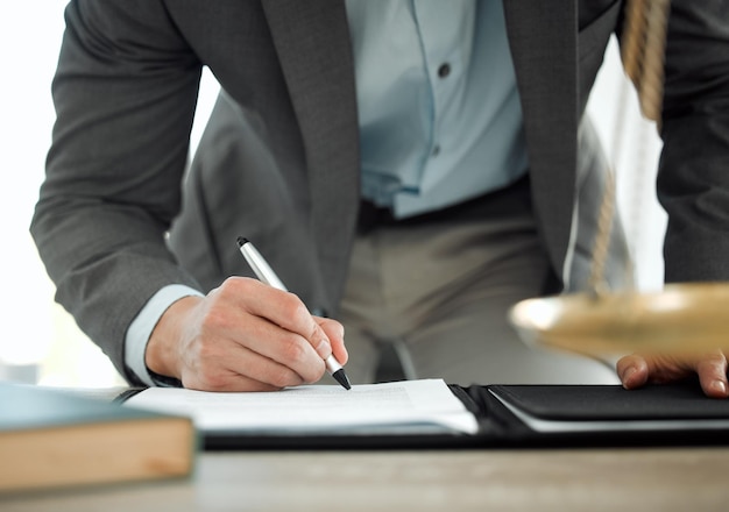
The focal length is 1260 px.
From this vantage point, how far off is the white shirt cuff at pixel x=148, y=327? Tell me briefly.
37.6 inches, roughly.
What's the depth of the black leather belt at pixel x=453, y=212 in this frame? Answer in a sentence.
The black leather belt at pixel x=453, y=212 sits about 48.7 inches away.
